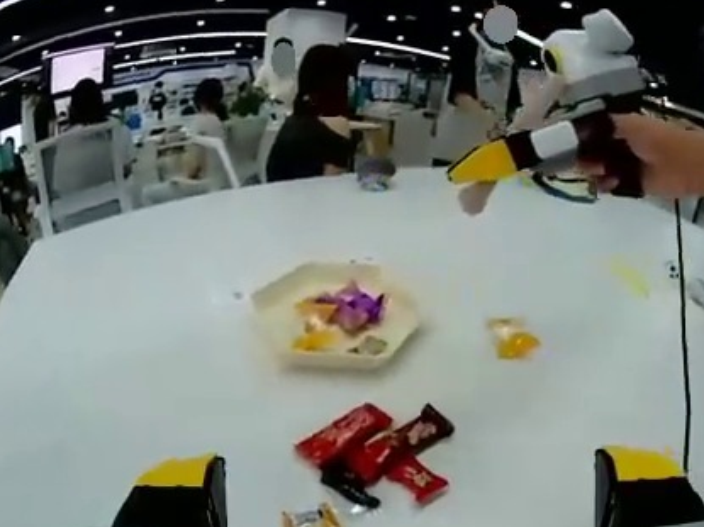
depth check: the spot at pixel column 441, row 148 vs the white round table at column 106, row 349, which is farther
the spot at pixel column 441, row 148
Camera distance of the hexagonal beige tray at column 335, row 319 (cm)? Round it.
43 cm
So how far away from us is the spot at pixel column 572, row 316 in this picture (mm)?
453 mm
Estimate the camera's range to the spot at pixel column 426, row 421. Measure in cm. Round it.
29 cm
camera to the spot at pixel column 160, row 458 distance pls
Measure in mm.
252 mm
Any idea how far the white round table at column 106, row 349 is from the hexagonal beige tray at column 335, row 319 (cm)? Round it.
31 cm
